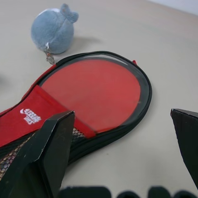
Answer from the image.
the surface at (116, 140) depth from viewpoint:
20cm
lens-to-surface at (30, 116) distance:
20cm
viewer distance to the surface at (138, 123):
21cm
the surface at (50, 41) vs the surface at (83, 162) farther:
the surface at (50, 41)
